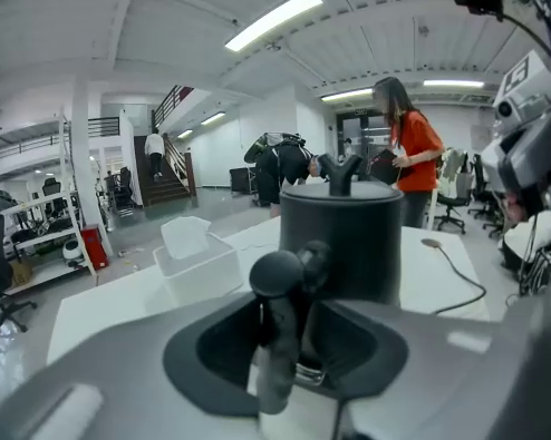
Prompt: Which one is farther, camera-wise: pixel [154, 280] or pixel [189, 297]?
Response: pixel [154, 280]

Prompt: closer one? pixel [342, 67] / pixel [417, 295]
Response: pixel [417, 295]

Prompt: Pixel [168, 211] and pixel [239, 170]: distance? Give it in metres.
Response: 1.89

Prompt: What's the depth to pixel [168, 211]? Give it in metres.
Response: 3.04

Prompt: What's the length of the vector from pixel [417, 295] to pixel [189, 297]? Give it in metres.
Response: 0.35

Prompt: Tell me the distance between pixel [133, 204] and pixel [342, 67]. Give it in metres.
Response: 5.77

Prompt: Estimate the camera's range to pixel [133, 204]. Give it in metres.
Response: 3.68

